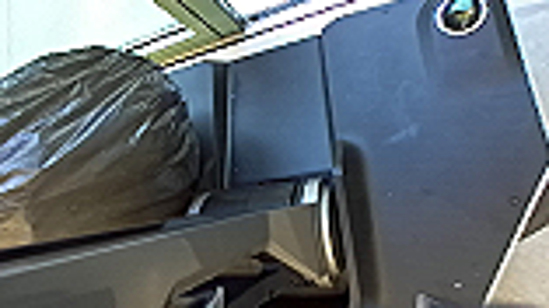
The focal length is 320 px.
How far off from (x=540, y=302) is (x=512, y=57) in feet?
1.465

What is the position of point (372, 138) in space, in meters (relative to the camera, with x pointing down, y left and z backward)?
(-0.020, -0.126, -0.406)

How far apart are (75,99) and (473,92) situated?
439 mm

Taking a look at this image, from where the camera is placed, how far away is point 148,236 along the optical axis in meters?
0.152

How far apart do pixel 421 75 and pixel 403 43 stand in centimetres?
4.9

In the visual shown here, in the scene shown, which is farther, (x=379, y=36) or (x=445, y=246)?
(x=379, y=36)

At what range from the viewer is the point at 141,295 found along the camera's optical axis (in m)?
0.134

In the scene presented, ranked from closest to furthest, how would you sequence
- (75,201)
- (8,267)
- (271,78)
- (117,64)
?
(8,267) → (75,201) → (117,64) → (271,78)

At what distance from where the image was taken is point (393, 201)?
38.2cm

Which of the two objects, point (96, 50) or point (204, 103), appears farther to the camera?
point (204, 103)

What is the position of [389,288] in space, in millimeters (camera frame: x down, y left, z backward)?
(157, -134, -364)

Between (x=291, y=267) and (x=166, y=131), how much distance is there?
20.3 cm

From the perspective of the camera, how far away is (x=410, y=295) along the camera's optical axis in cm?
35.6

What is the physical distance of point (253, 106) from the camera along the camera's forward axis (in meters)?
0.528

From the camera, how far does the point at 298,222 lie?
30.1 cm

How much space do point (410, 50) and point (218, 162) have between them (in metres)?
0.317

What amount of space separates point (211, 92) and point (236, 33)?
1.007ft

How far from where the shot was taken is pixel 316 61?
49.2 cm

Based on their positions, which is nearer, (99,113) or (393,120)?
(99,113)

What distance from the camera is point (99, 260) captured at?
120 millimetres

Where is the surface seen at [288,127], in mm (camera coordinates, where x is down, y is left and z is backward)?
(-41, -22, -490)

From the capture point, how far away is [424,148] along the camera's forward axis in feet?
1.258

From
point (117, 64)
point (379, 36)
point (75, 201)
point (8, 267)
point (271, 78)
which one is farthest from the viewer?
point (271, 78)
